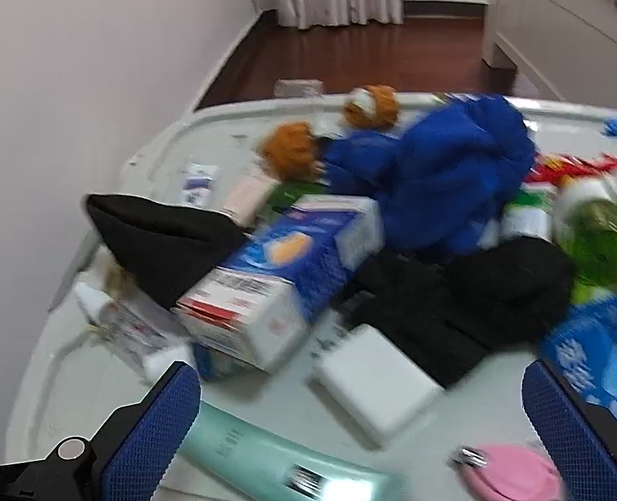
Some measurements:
whats closer to the camera the surface at (507,439) or the surface at (130,446)
The surface at (130,446).
In this photo, does the surface at (213,123) lie less than 0.8 metres from the point the shot was taken from? Yes or no?
Yes.
In terms of distance from the camera, by what margin does the surface at (350,114) exceed the surface at (562,404)? A rough figure will do.
0.28 metres.
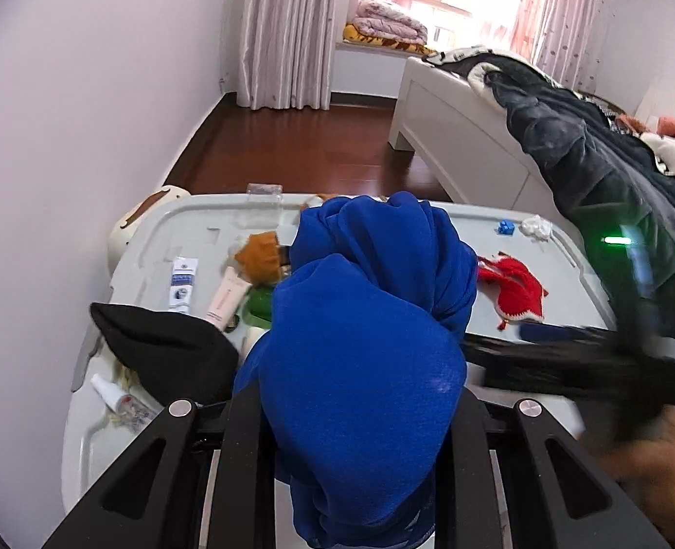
whats closer to the camera the surface at (416,220) or the surface at (416,179)
The surface at (416,220).
In this photo, does the surface at (396,236) lie less than 0.2 metres from the point the shot was taken from? Yes or no?
Yes.
In terms of distance from the camera, by what margin does the surface at (208,22) exceed the surface at (194,263)? A rough figure will do.
0.64 metres.
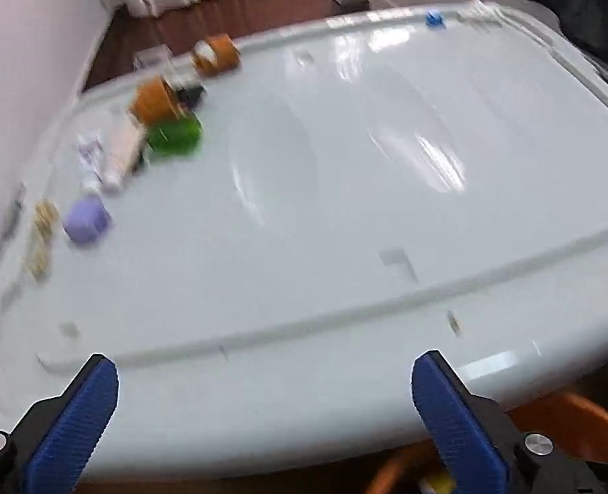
whats closer to the camera the surface at (341,122) or the surface at (191,82)
The surface at (341,122).
In this photo, does the surface at (220,6) lie less than 0.9 metres from the point the shot was taken from? Yes or no?
No.
In terms of distance from the camera, by what margin does the surface at (582,160) exceed the surface at (222,331)? A rough figure will do.
0.04 metres.
